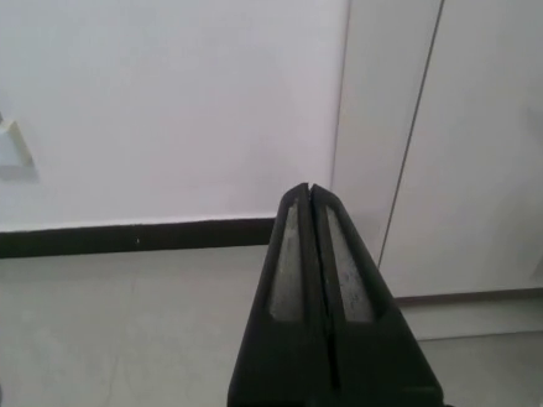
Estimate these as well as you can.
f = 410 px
> Range to pixel (x=50, y=217), in centimetres? Tell me briefly.
Close to 64.5 centimeters.
> Please verify whether the lens is less than 45 centimeters from pixel (x=257, y=137).
no
> Between pixel (x=38, y=213) and pixel (x=135, y=115), how far is it, in centimetres? Tell me briefly.
It comes to 23.9 centimeters.
